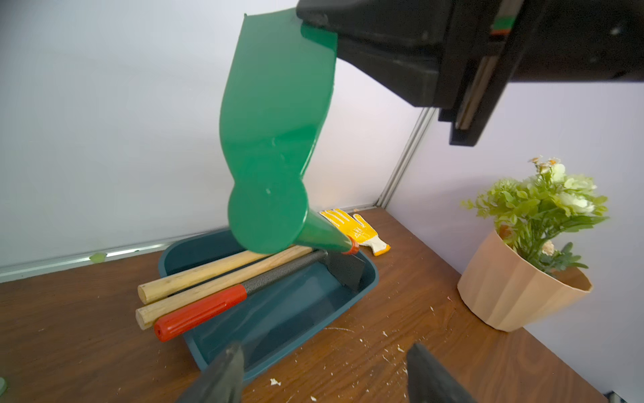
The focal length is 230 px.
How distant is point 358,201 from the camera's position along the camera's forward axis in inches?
32.67

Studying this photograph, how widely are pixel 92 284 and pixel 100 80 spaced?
0.932ft

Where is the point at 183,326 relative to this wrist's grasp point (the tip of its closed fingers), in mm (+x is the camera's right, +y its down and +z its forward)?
(-161, 65, 166)

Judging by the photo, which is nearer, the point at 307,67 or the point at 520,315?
the point at 307,67

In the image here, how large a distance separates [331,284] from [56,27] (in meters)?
0.514

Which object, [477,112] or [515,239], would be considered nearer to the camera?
[477,112]

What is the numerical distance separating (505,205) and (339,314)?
436mm

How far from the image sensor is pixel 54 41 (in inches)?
9.89

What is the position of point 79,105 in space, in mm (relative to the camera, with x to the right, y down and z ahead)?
(-310, -138, 290)

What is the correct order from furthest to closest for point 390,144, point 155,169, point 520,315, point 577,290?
point 390,144 > point 520,315 > point 577,290 > point 155,169

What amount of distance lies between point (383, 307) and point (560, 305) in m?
0.363

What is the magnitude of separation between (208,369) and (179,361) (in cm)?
31.7

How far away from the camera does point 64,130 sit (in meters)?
0.294

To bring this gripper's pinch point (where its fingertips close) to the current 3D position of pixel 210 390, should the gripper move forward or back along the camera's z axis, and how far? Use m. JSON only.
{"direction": "back", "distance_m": 0.028}

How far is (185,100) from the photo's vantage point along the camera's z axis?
0.352 metres

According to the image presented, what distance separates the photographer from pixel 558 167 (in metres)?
0.439

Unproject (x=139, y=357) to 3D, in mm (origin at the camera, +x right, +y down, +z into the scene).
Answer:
(-249, 174, 306)

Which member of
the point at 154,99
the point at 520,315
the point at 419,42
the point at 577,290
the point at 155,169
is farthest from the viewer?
the point at 520,315

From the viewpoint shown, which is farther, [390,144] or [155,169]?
[390,144]

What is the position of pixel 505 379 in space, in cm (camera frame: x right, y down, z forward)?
(36.3, 29.6, 44.6)

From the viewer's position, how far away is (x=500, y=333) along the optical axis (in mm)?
537

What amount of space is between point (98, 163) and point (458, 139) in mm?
458

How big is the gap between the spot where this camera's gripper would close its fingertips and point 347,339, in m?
0.352

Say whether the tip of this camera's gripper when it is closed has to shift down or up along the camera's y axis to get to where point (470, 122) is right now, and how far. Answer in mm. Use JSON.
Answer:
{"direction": "up", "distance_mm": 93}

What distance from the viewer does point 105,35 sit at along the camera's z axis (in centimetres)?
27.0

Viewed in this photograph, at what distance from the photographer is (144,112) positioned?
0.331 metres

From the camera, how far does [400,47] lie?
0.092 meters
